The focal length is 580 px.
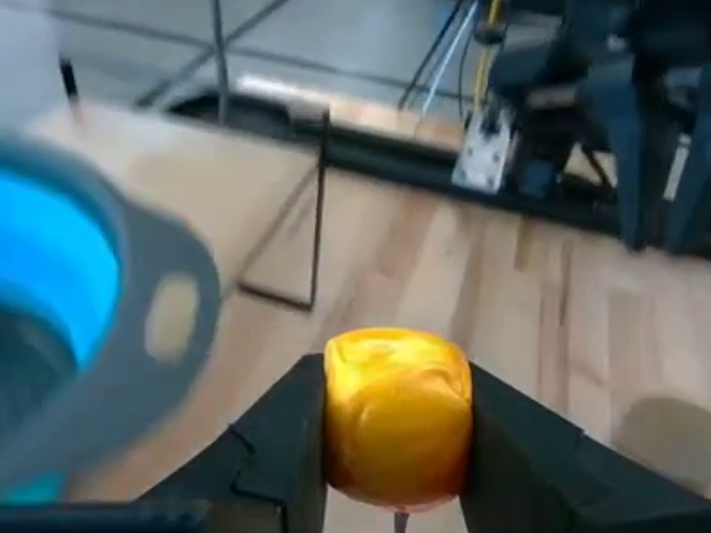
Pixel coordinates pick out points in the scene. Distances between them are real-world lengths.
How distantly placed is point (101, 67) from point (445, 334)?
2.701 metres

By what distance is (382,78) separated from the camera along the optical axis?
289.0 centimetres

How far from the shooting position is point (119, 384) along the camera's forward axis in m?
0.146

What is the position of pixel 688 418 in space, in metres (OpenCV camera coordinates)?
(0.223, 0.102, 0.394)

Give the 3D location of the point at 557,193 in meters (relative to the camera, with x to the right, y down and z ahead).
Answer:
(0.213, -0.077, 0.629)

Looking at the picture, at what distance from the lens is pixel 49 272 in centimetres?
23.2

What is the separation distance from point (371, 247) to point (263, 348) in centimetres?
16.2

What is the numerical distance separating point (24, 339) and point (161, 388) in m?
0.128

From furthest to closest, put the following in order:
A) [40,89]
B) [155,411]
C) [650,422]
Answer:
[40,89] > [650,422] > [155,411]

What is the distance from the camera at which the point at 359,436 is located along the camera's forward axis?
0.278 ft

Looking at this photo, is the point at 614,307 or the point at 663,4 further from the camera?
the point at 614,307

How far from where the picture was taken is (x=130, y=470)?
367mm

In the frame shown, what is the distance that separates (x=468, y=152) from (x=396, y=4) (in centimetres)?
345.4

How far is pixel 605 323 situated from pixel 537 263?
8.8 cm

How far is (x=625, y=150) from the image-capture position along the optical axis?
26.4 cm

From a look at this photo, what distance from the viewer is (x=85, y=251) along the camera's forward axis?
219 mm

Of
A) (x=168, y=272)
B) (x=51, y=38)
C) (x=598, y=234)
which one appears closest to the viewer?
(x=168, y=272)

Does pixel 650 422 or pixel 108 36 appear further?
pixel 108 36

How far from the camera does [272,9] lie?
344.7 centimetres

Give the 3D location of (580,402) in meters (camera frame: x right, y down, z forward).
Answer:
(0.171, 0.104, 0.447)

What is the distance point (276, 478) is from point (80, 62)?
308.8 cm

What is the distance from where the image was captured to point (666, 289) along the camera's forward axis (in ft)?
1.845
